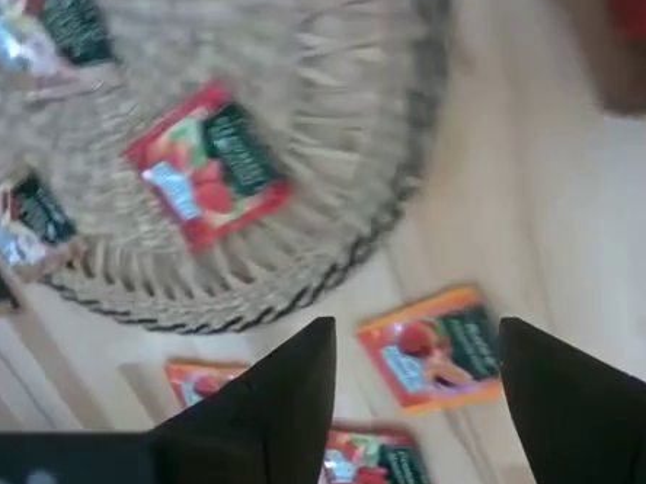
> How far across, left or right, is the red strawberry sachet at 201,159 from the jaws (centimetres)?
Left 9.6 cm.
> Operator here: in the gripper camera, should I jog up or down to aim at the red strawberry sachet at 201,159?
Up.
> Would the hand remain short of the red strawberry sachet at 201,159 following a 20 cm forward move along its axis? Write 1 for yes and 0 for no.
0
